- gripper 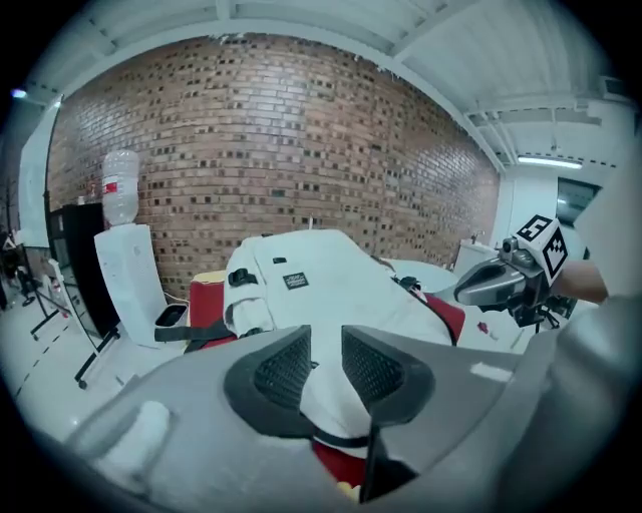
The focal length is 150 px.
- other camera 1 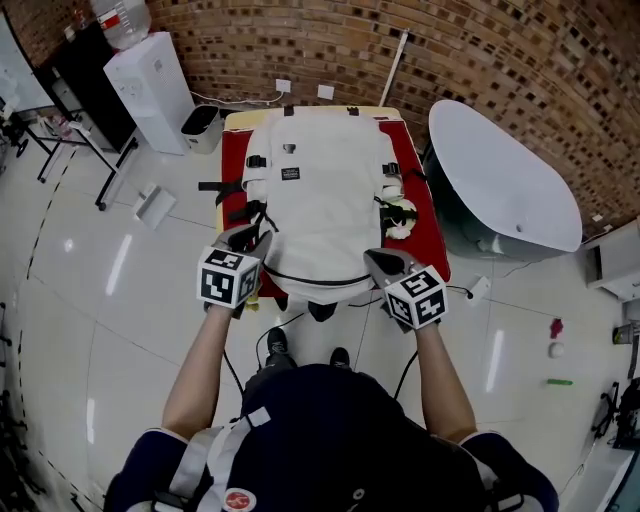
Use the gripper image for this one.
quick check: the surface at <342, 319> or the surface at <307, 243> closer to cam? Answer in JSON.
{"result": "surface at <342, 319>"}
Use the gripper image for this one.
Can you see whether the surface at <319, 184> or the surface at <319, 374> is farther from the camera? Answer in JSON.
{"result": "surface at <319, 184>"}
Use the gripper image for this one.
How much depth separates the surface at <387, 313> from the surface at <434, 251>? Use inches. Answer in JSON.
{"result_in": 55.0}
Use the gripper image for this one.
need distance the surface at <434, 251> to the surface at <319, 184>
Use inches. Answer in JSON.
{"result_in": 64.1}
